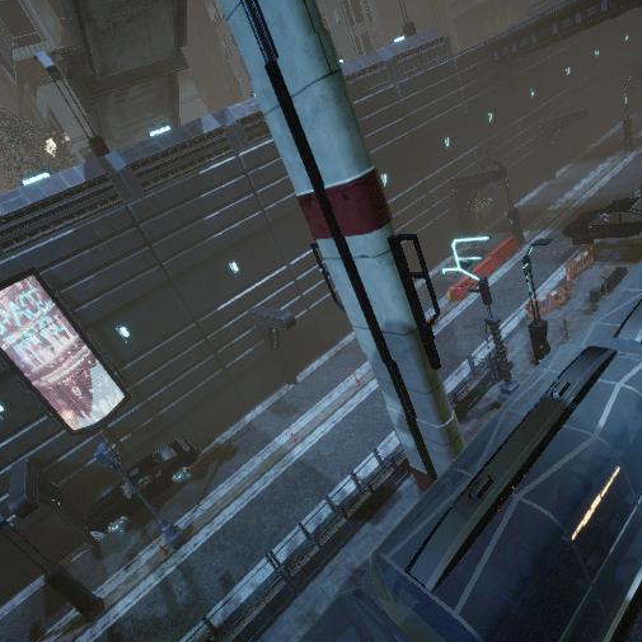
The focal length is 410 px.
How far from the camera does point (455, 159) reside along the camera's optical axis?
29.8 meters

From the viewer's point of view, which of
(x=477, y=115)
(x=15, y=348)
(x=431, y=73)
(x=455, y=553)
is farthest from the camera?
(x=477, y=115)

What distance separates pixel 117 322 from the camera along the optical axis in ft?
59.5

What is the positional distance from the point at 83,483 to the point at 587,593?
18.9 metres

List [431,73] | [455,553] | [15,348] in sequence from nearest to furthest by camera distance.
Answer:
[455,553], [15,348], [431,73]

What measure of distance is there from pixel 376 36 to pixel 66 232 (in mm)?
41007

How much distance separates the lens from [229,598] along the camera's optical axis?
12.7 m

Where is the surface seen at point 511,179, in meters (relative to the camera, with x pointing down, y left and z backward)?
(-11.45, -15.57, -34.22)

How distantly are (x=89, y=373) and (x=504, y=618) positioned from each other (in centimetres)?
1746

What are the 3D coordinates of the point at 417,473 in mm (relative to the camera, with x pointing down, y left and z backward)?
(4948, -3094, -12923)

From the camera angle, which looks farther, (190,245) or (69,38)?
(69,38)

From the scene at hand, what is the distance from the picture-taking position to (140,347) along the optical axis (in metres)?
18.8

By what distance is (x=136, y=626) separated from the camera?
42.8ft

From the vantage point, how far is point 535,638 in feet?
19.8

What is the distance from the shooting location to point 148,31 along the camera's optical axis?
64.0 feet

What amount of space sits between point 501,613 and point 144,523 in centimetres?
1590

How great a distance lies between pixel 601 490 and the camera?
22.2 feet

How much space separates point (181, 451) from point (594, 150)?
43.7 m

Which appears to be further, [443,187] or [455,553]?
[443,187]

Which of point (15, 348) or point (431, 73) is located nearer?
point (15, 348)

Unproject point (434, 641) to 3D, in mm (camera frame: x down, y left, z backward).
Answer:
(6741, -2364, -8243)

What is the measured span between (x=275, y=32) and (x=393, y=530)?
13177mm

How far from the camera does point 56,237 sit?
1642 cm
